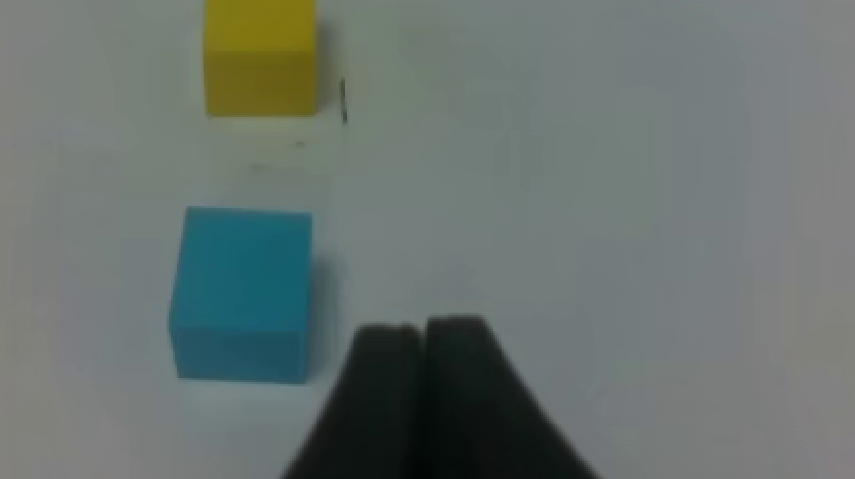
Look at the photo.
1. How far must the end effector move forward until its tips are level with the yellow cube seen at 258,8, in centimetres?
30
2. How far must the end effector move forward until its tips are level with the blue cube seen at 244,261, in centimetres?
21
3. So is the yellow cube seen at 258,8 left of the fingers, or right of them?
left
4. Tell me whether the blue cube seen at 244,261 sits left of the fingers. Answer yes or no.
yes
